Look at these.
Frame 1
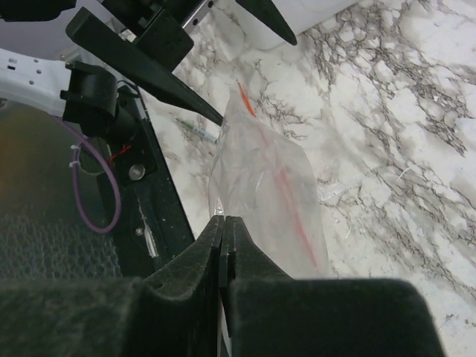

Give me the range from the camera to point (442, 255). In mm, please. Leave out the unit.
380
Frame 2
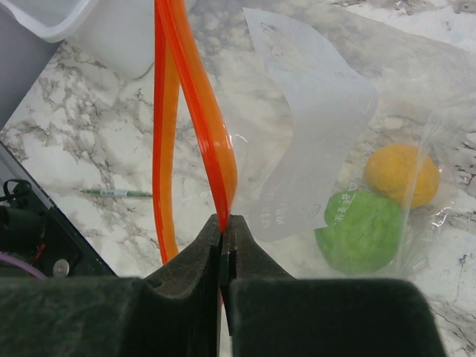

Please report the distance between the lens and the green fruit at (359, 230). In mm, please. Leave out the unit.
285
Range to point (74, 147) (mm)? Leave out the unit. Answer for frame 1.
598
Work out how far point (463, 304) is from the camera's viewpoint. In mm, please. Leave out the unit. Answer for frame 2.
270
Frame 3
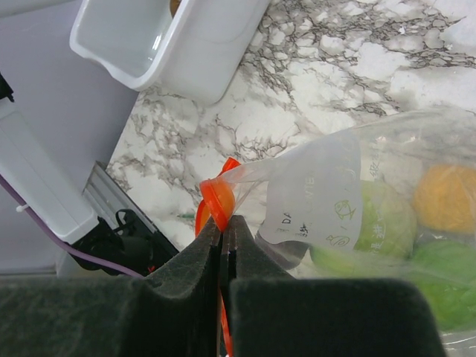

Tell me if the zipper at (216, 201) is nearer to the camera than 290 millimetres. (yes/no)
Yes
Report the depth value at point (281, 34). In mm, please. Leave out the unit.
463
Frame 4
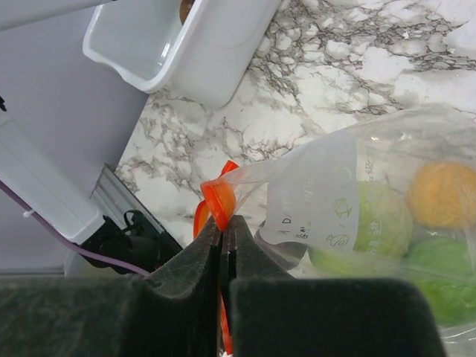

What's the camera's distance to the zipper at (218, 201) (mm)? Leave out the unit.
123
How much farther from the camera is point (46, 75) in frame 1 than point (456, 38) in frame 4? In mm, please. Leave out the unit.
96
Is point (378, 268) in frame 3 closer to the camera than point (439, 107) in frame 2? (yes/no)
Yes
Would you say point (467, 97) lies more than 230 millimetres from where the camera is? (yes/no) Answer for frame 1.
Yes
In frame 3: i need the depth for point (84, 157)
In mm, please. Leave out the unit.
714
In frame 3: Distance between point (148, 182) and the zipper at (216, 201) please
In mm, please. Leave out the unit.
503
